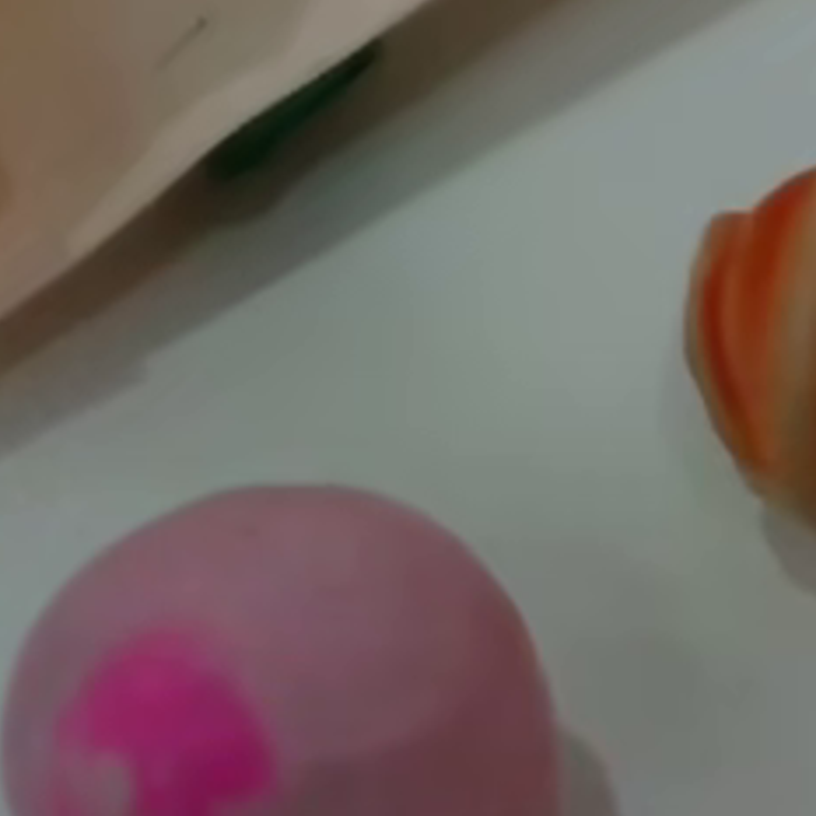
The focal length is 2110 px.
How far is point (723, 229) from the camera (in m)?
0.282
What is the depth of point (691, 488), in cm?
29.0
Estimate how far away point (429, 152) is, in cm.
35.7
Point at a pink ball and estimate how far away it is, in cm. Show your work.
Pixel: (281, 747)
Edges: (5, 749), (555, 749)
Size in the image = 555 - 5 = 550 px
Physical size: about 6.2 cm
Depth = focal length * physical size / size in the image = 2110 * 6.2 / 550 = 23.8 cm
